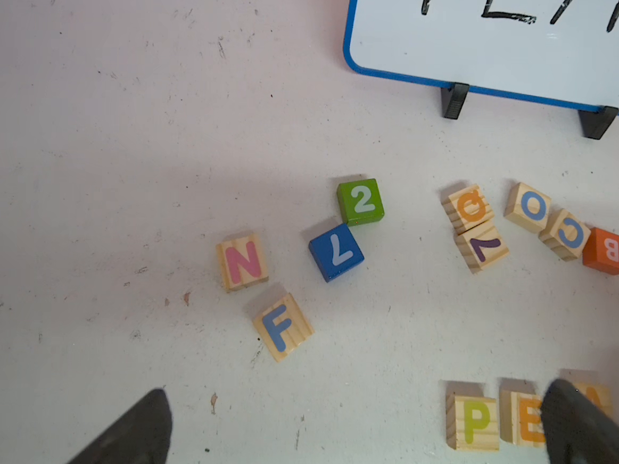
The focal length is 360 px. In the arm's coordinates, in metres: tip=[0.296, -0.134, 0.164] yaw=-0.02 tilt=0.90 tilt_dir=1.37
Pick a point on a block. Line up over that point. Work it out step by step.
Block: at (360, 201)
Spot straight below the gripper: (290, 389)
Error right in the picture ≈ 0.044 m
Error up in the picture ≈ 0.119 m
Picture right, in the arm's axes = (cos(yaw), sin(yaw)) = (cos(-0.02), sin(-0.02)) = (1.000, -0.020)
Picture up, in the arm's axes = (-sin(yaw), cos(yaw)) = (0.020, 1.000)
Move = error right × picture right + error up × picture up = 0.044 × (1.000, -0.020) + 0.119 × (0.020, 1.000) = (0.046, 0.118) m
Target = tip + move = (0.296, -0.134) + (0.046, 0.118) = (0.342, -0.016) m
Length of the move = √(0.046² + 0.118²) = 0.127 m
Lined up to begin with (within 0.02 m)? 0.127 ≥ 0.02, so no
